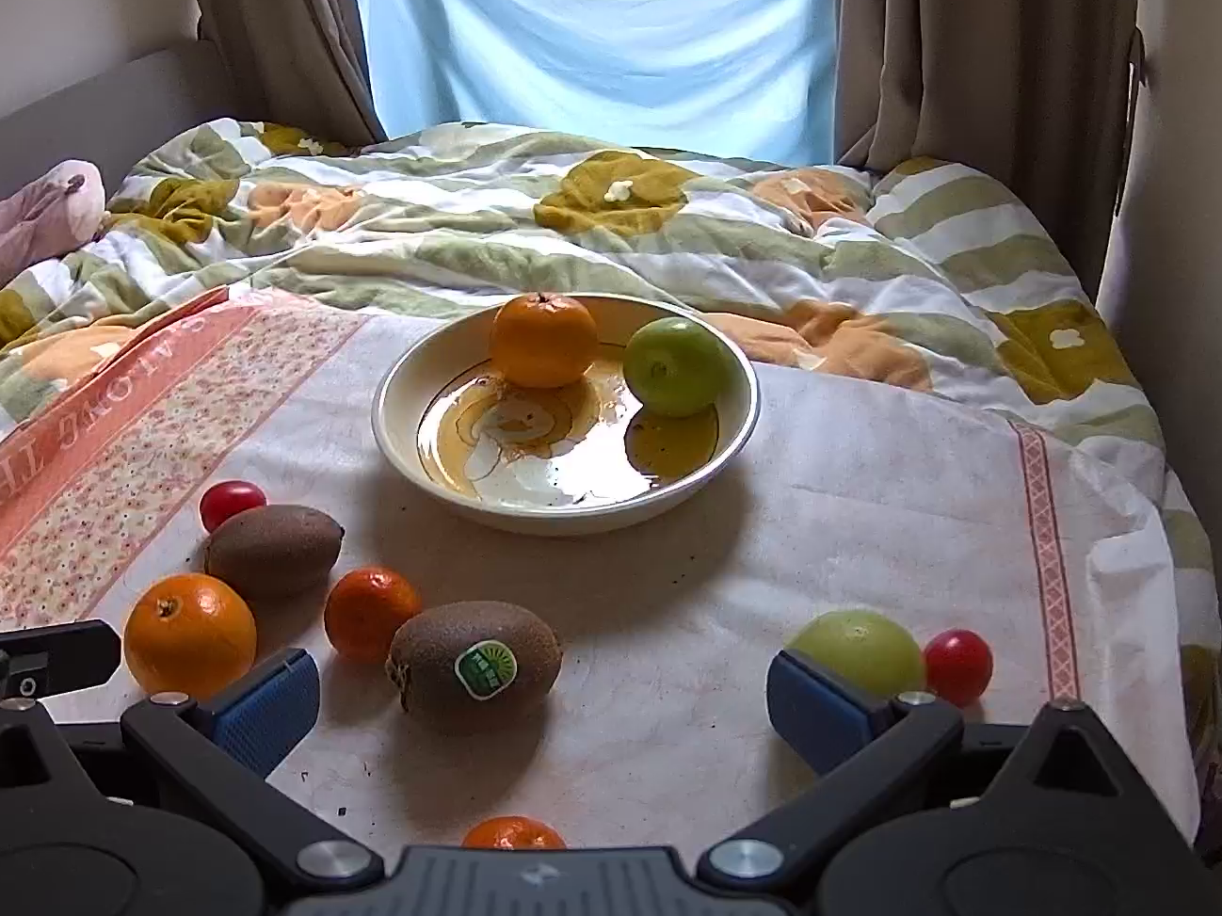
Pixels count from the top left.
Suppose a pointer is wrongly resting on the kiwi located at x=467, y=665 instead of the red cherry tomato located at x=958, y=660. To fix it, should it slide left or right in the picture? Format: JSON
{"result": "right"}
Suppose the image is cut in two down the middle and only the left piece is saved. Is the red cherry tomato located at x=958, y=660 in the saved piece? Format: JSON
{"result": "no"}
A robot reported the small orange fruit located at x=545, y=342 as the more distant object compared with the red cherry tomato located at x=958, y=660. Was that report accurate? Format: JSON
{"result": "yes"}
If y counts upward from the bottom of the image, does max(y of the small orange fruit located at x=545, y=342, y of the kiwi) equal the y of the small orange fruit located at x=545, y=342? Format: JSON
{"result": "yes"}
